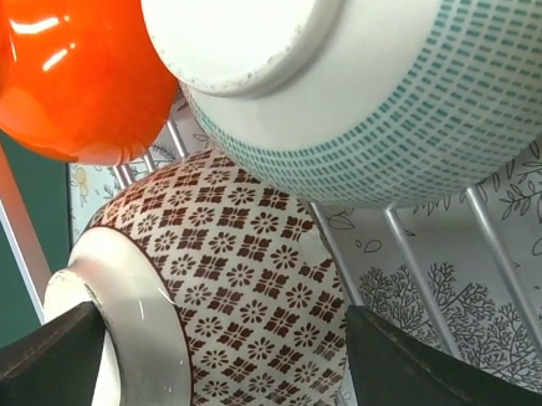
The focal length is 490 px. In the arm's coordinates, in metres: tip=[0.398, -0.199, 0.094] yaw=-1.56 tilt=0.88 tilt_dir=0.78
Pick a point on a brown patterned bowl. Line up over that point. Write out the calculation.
Brown patterned bowl: at (204, 265)
Where the gripper would land: (224, 315)
Offset right in the image ~ 0.001 m
Offset up in the image ~ 0.019 m
Image right, in the arm's axes = (cos(yaw), sin(yaw)) = (cos(-1.56), sin(-1.56)) = (0.011, -1.000)
Image up, in the arm's axes = (-sin(yaw), cos(yaw)) = (1.000, 0.011)
Move = offset right * image right + offset up * image up = 0.001 * (0.011, -1.000) + 0.019 * (1.000, 0.011) = (0.019, -0.001) m
Goal = tip + move = (0.398, -0.199) + (0.019, -0.001) = (0.417, -0.200) m
Distance to move = sqrt(0.019**2 + (-0.001)**2) = 0.019 m
Already lined up (within 0.02 m)? 0.019 < 0.02, so yes
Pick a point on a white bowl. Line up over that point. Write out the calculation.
White bowl: at (361, 78)
Where the gripper would land: (224, 315)
Offset right in the image ~ 0.046 m
Offset up in the image ~ 0.066 m
Image right, in the arm's axes = (cos(yaw), sin(yaw)) = (cos(-1.56), sin(-1.56)) = (0.011, -1.000)
Image up, in the arm's axes = (-sin(yaw), cos(yaw)) = (1.000, 0.011)
Move = offset right * image right + offset up * image up = 0.046 * (0.011, -1.000) + 0.066 * (1.000, 0.011) = (0.067, -0.045) m
Goal = tip + move = (0.398, -0.199) + (0.067, -0.045) = (0.465, -0.244) m
Distance to move = sqrt(0.067**2 + (-0.045)**2) = 0.081 m
Already lined up (within 0.02 m)? 0.081 >= 0.02, so no
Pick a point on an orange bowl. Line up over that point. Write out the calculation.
Orange bowl: at (44, 46)
Where the gripper would land: (224, 315)
Offset right in the image ~ -0.068 m
Offset up in the image ~ 0.081 m
Image right, in the arm's axes = (cos(yaw), sin(yaw)) = (cos(-1.56), sin(-1.56)) = (0.011, -1.000)
Image up, in the arm's axes = (-sin(yaw), cos(yaw)) = (1.000, 0.011)
Move = offset right * image right + offset up * image up = -0.068 * (0.011, -1.000) + 0.081 * (1.000, 0.011) = (0.080, 0.069) m
Goal = tip + move = (0.398, -0.199) + (0.080, 0.069) = (0.478, -0.130) m
Distance to move = sqrt(0.080**2 + 0.069**2) = 0.106 m
Already lined up (within 0.02 m)? 0.106 >= 0.02, so no
